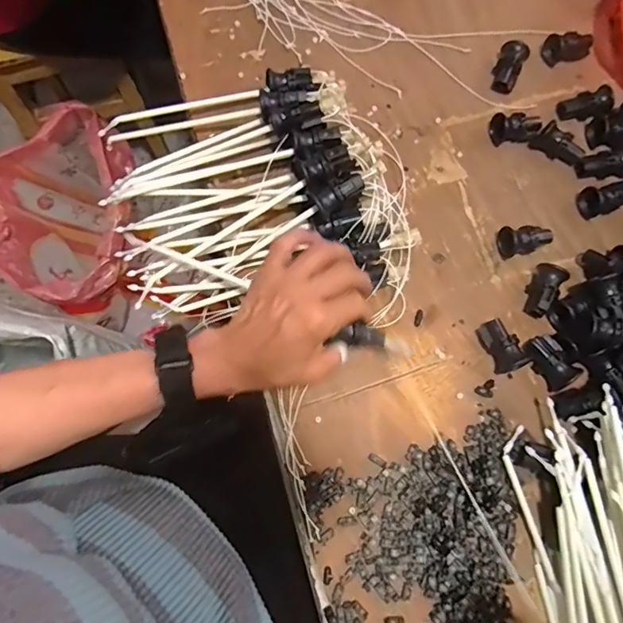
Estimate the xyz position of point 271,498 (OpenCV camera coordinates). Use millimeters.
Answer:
(-38, 179, 462)

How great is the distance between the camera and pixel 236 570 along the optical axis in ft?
1.24

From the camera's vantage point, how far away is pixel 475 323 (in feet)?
1.46

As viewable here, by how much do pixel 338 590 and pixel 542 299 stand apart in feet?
0.98

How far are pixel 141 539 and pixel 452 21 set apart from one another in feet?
1.96

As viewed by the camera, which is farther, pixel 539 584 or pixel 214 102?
pixel 214 102

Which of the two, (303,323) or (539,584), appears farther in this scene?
(539,584)

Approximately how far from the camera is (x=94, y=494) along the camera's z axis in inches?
14.57

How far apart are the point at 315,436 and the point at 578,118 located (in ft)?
1.39

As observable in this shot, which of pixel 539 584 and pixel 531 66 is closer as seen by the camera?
pixel 539 584

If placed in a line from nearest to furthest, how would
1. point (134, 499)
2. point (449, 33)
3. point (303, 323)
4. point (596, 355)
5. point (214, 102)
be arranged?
point (303, 323), point (134, 499), point (596, 355), point (214, 102), point (449, 33)

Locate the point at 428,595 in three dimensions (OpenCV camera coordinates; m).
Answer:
(0.091, 0.222, 0.376)

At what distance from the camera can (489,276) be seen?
1.512 ft

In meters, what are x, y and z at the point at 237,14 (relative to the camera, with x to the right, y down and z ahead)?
(-0.082, -0.328, 0.533)

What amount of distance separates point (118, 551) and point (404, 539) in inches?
8.57

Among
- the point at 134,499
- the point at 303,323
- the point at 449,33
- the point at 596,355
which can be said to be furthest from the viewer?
the point at 449,33

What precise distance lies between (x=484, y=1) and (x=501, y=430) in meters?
0.47

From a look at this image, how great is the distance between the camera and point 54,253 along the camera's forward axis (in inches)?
32.04

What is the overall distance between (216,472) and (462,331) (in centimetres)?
26.6

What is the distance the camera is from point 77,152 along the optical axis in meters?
0.80

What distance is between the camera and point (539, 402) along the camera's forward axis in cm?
42.8

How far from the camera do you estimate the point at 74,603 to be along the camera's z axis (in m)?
0.23

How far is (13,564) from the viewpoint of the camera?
22.7 centimetres
